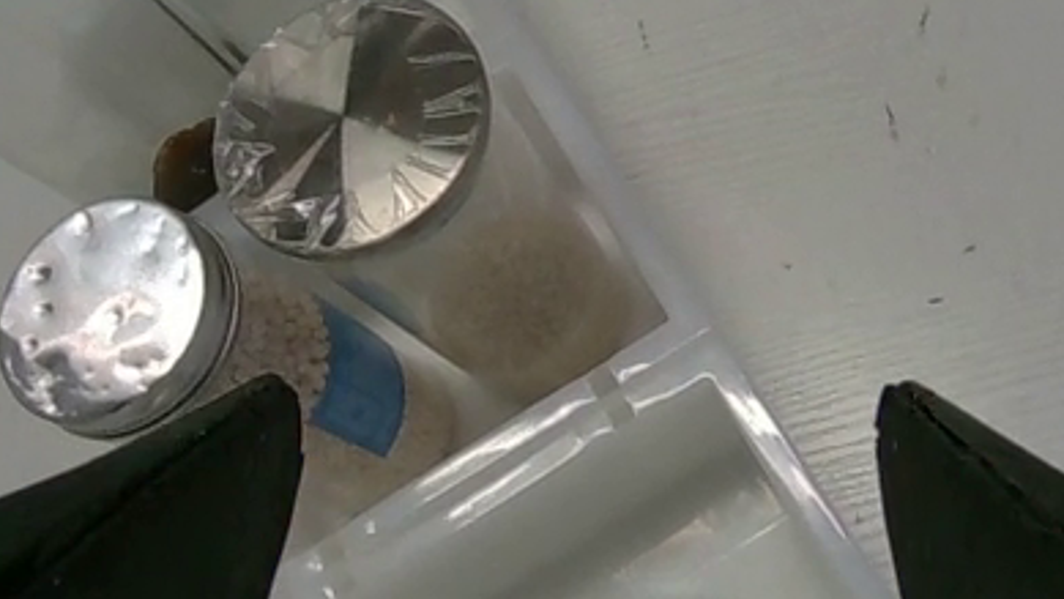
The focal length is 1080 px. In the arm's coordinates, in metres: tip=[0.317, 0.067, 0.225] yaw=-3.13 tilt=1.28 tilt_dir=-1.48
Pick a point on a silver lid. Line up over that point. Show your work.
Silver lid: pixel (118, 310)
Going straight down, the gripper lands at: (773, 581)
Offset right in the image ≈ -0.134 m
Offset up in the image ≈ 0.048 m
Image right, in the arm's axes = (cos(yaw), sin(yaw)) = (cos(-3.13), sin(-3.13)) = (-1.000, -0.012)
Image up, in the arm's axes = (-sin(yaw), cos(yaw)) = (0.012, -1.000)
Move = offset right × image right + offset up × image up = -0.134 × (-1.000, -0.012) + 0.048 × (0.012, -1.000) = (0.135, -0.046) m
Target = tip + move = (0.317, 0.067) + (0.135, -0.046) = (0.452, 0.021) m
Distance to move = √(0.135² + (-0.046)²) = 0.143 m
Lined up already (within 0.02 m)? 0.143 ≥ 0.02, so no
